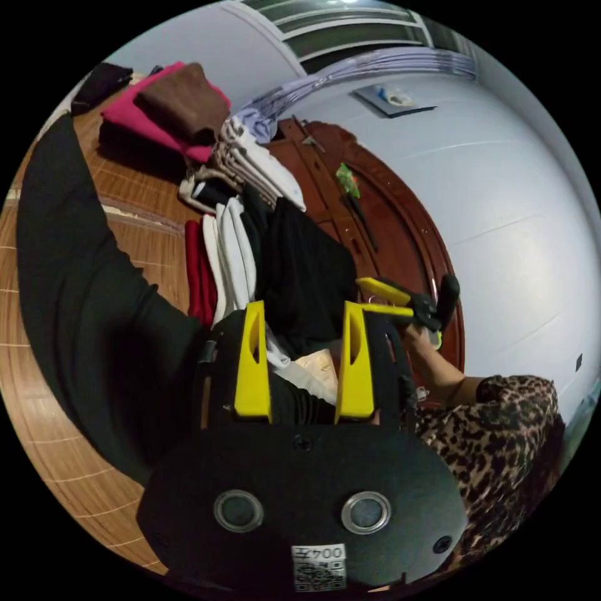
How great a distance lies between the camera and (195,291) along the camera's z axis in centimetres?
31.1

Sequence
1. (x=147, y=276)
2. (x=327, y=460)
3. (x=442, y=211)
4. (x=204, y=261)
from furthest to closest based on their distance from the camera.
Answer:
(x=442, y=211)
(x=204, y=261)
(x=147, y=276)
(x=327, y=460)

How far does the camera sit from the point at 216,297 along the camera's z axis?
302 millimetres

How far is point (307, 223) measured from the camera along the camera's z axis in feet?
1.302

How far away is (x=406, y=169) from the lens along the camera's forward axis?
72.0 cm

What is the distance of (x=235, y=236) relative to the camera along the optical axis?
1.016 feet

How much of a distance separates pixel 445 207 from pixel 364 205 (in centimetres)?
45.2

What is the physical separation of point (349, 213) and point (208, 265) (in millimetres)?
661

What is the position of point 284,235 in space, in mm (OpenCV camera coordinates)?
(-36, -138, 324)

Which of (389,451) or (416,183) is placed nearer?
(389,451)

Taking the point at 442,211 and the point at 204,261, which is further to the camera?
the point at 442,211

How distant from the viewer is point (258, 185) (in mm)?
388

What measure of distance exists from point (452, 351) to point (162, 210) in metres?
1.105

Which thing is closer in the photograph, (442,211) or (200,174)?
(200,174)

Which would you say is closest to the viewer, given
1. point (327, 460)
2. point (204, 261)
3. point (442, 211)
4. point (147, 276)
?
point (327, 460)

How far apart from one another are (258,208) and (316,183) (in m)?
0.609

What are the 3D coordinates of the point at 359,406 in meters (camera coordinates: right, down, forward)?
(0.022, 0.040, 0.062)

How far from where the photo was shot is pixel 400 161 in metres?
0.728

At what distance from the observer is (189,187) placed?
31.2cm

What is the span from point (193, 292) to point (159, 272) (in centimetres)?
7.9

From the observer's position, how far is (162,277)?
269 mm

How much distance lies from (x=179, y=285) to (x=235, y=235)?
0.148m

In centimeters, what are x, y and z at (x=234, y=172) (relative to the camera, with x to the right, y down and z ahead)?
(-16.5, -32.1, 33.4)
